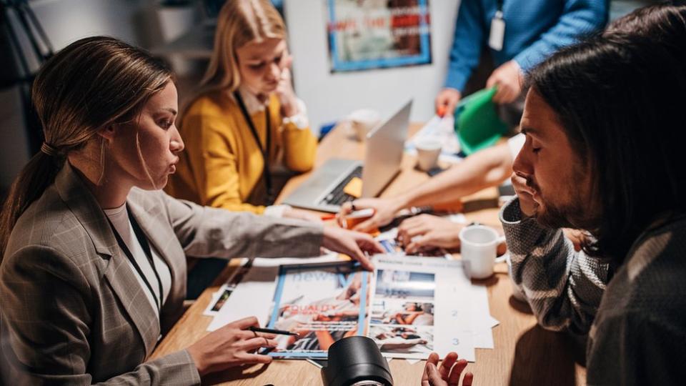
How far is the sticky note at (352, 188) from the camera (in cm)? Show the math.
Edges: (354, 177), (354, 197)
True span ≈ 6.8 cm
Apparent span = 197 − 177 = 20 px
Focal length ≈ 540 px
Distance = focal length × true span / apparent span = 540 × 6.8 / 20 = 183.6 cm
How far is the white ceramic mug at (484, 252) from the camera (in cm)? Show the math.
Edges: (481, 224), (481, 280)
True span ≈ 13.4 cm
Apparent span = 280 − 224 = 56 px
Distance = focal length × true span / apparent span = 540 × 13.4 / 56 = 129.2 cm
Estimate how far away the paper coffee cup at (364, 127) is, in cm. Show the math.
Edges: (377, 111), (355, 138)
True span ≈ 14.0 cm
Apparent span = √((377 − 355)² + (138 − 111)²) = 35 px
Distance = focal length × true span / apparent span = 540 × 14.0 / 35 = 216.0 cm
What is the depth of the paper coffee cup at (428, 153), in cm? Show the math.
Edges: (427, 137), (427, 172)
True span ≈ 12.1 cm
Apparent span = 172 − 137 = 35 px
Distance = focal length × true span / apparent span = 540 × 12.1 / 35 = 186.7 cm
